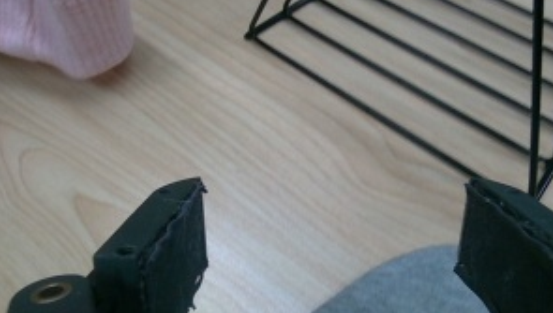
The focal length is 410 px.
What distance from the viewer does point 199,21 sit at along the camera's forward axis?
276 mm

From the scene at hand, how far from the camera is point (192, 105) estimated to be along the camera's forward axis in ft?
0.752

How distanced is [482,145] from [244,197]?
0.129 meters

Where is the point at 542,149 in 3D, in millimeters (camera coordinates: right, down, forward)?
(144, -4, 211)

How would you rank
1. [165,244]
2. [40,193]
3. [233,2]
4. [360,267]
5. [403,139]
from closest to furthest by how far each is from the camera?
[165,244] < [360,267] < [40,193] < [403,139] < [233,2]

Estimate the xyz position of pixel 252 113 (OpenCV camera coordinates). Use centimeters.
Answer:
(-1.3, -2.3, 22.6)

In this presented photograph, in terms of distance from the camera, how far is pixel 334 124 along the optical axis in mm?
221

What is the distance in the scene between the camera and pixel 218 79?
242 millimetres

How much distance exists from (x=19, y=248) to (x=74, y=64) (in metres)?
0.102

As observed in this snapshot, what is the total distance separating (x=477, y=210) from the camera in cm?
9.1

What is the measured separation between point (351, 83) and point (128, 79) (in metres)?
0.129

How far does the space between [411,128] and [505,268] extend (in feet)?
0.483

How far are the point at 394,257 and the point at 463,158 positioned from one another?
0.250ft

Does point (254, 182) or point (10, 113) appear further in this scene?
point (10, 113)

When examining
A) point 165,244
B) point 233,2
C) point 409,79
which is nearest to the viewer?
point 165,244

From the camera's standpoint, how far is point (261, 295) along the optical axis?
164mm

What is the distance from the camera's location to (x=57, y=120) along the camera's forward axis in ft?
0.729

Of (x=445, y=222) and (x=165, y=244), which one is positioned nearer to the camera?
(x=165, y=244)

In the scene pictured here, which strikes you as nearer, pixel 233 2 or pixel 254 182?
pixel 254 182

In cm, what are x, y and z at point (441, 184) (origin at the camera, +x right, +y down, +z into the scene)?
(8.2, 1.4, 19.8)

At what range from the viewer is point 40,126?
0.721 feet

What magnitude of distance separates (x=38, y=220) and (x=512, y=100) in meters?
0.254

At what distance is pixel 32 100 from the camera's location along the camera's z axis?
0.231m
